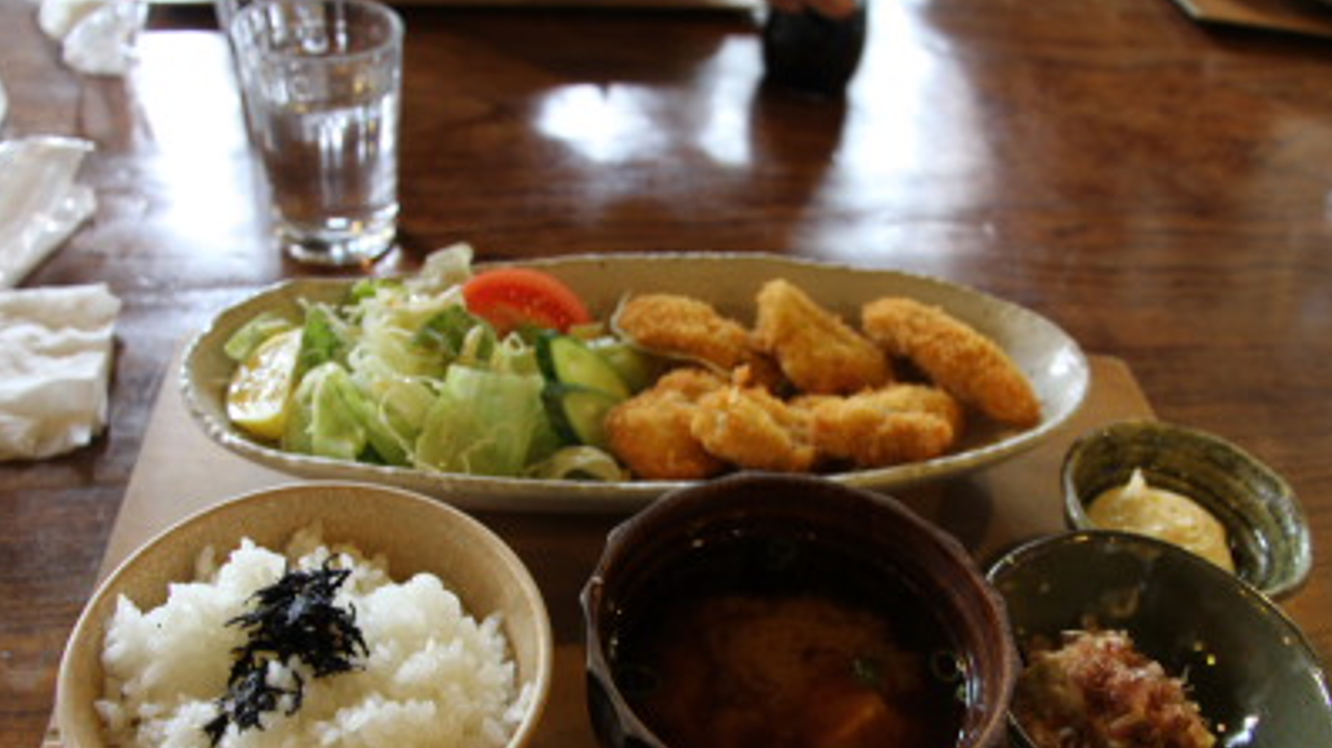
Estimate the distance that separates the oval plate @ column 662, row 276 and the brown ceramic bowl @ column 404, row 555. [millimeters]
That's roughly 167 mm.
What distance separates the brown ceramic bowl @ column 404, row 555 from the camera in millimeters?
359 mm.
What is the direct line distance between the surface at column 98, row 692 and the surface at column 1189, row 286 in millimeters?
They're about 465 mm apart.
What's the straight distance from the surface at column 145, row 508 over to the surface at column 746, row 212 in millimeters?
Best guess: 295 mm.
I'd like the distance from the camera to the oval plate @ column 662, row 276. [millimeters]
Roughly 477 mm.
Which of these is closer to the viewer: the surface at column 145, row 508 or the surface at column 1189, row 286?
Closer: the surface at column 145, row 508
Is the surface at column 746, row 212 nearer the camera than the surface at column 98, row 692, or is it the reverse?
The nearer one is the surface at column 98, row 692.
